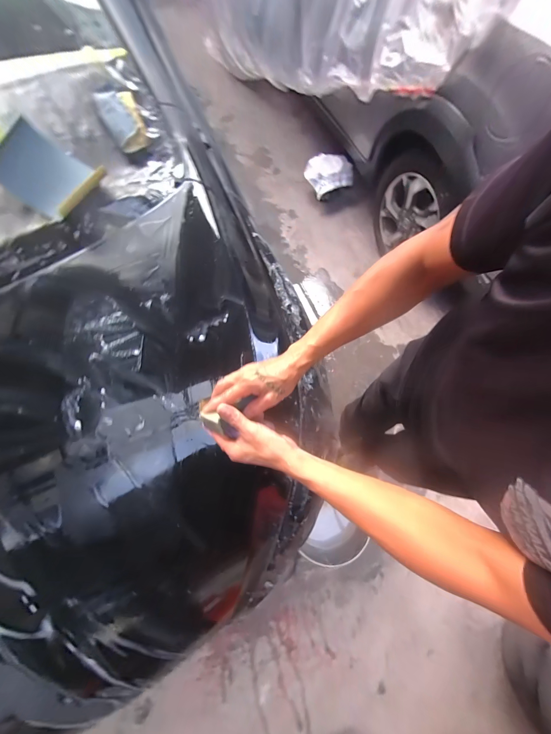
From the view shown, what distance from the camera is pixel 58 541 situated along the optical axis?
46.1 cm

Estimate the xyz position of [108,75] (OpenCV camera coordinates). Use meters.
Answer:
(-0.376, -0.655, 0.597)

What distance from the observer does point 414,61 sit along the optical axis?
0.936 m

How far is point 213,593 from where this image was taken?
53.2 cm

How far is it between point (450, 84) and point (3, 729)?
196.5 cm

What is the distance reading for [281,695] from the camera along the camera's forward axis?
3.605 feet

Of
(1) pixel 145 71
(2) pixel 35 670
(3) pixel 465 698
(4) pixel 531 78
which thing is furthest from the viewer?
(3) pixel 465 698

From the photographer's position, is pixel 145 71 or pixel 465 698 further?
pixel 465 698

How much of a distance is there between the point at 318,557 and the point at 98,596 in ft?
2.445

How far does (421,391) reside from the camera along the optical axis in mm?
394

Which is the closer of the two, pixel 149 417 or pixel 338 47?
pixel 149 417

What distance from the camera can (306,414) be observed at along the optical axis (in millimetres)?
620

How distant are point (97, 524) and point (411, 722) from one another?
158.1 cm

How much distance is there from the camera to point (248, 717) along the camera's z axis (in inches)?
42.47

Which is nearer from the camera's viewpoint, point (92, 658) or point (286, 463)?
point (286, 463)

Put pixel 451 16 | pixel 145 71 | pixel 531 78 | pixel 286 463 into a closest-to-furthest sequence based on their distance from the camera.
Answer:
pixel 286 463 → pixel 145 71 → pixel 531 78 → pixel 451 16

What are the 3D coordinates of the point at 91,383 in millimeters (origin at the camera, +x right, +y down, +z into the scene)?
(-350, 31, 507)

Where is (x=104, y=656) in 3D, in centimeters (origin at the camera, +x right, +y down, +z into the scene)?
(-30.7, 51.9, 47.7)

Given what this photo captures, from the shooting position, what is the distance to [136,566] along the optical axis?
0.479 metres

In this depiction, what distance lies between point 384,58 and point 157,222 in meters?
1.162

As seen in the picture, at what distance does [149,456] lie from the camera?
0.504m

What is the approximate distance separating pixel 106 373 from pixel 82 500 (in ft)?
0.755

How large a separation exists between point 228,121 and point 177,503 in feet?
8.833
